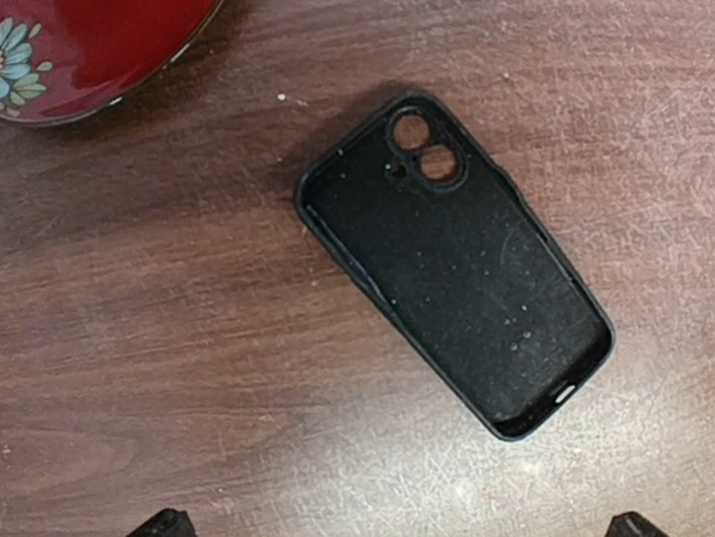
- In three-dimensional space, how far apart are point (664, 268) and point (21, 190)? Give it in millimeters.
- 315 mm
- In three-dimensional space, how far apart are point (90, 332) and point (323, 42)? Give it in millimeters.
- 164 mm
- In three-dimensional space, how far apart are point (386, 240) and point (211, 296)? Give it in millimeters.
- 78 mm
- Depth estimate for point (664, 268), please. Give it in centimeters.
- 22.1 cm
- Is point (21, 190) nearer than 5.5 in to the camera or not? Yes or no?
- No
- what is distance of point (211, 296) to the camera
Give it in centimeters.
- 20.8 cm
